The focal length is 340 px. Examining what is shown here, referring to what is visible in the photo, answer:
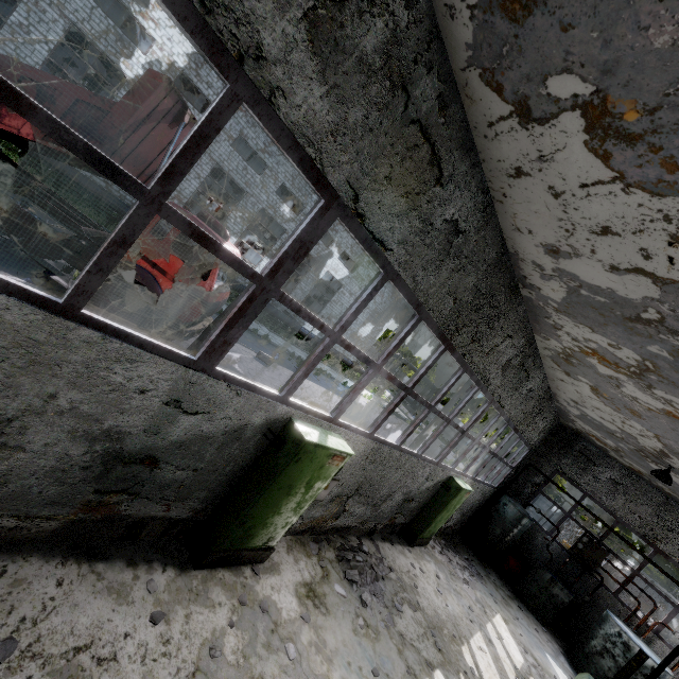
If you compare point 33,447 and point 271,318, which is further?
point 271,318

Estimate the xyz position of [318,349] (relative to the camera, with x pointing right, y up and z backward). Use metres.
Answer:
(-0.29, -0.14, -4.79)

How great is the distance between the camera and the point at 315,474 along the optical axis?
5383 mm

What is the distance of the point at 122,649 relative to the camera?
11.6 ft

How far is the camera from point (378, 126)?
351 cm

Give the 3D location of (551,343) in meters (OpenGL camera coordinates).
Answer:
(5.18, -0.09, -8.30)

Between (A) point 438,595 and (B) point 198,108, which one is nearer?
(A) point 438,595

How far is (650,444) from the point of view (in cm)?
941

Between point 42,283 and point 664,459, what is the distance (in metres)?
17.5

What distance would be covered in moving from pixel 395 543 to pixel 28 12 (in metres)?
28.0

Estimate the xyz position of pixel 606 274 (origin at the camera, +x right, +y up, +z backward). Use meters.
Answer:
(3.69, 0.90, -4.70)

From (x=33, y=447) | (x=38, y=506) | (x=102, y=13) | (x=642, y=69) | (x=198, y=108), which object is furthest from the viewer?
(x=198, y=108)

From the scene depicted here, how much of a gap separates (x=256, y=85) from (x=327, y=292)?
34.0m

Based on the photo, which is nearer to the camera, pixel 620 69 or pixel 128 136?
pixel 620 69

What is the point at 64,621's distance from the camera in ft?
11.1

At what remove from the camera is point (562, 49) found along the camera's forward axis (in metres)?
2.74

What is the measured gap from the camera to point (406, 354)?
63.0 meters

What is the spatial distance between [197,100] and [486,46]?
36.0 metres

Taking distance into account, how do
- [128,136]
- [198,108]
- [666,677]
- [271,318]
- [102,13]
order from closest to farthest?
[128,136]
[666,677]
[102,13]
[271,318]
[198,108]

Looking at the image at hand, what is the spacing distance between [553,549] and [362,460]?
12998 millimetres

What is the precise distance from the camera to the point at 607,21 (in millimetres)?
2398

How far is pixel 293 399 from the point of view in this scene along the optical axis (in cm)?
505

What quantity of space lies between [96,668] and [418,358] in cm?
6506
